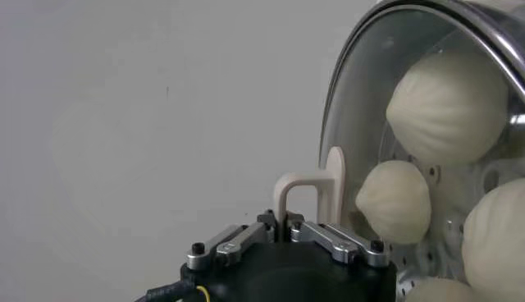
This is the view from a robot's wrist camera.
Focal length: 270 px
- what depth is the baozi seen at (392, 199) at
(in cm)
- 23.8 cm
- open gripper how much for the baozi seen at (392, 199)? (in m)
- 0.065 m
